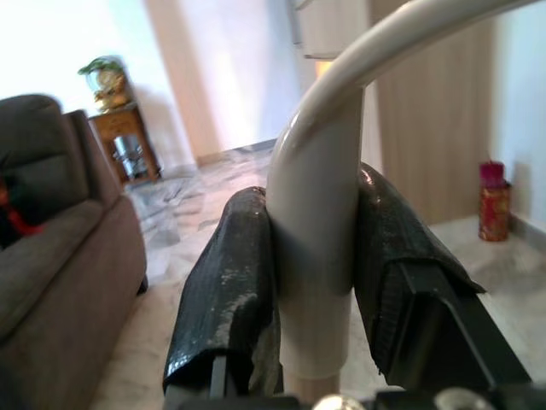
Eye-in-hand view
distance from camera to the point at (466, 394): 6.3 centimeters
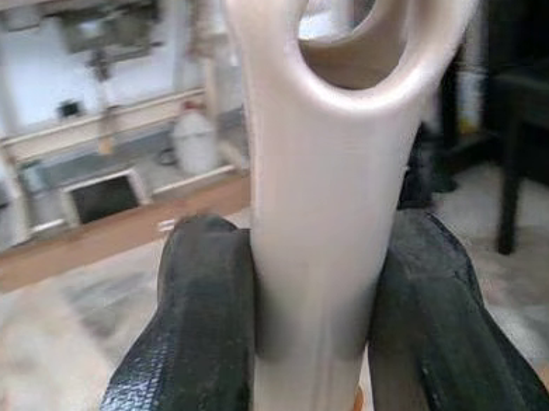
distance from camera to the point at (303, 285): 8.2 centimeters
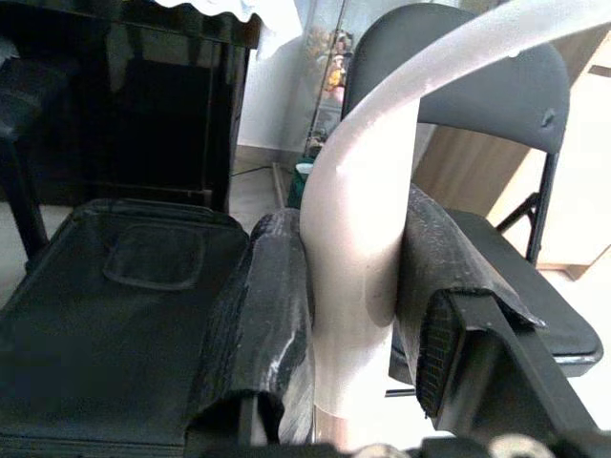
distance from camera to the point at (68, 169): 91.9 centimeters
